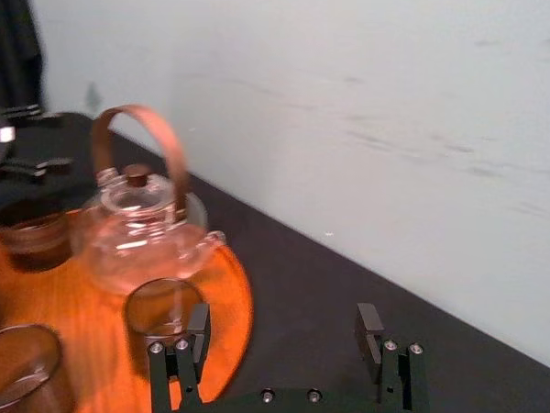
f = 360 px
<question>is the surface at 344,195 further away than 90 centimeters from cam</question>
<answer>nope</answer>
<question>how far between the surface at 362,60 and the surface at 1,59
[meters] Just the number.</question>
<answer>0.903</answer>
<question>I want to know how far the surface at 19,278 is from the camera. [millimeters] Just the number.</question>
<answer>379</answer>
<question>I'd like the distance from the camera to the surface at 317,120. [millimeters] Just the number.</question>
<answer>451</answer>
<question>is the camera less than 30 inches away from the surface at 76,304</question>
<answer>yep</answer>
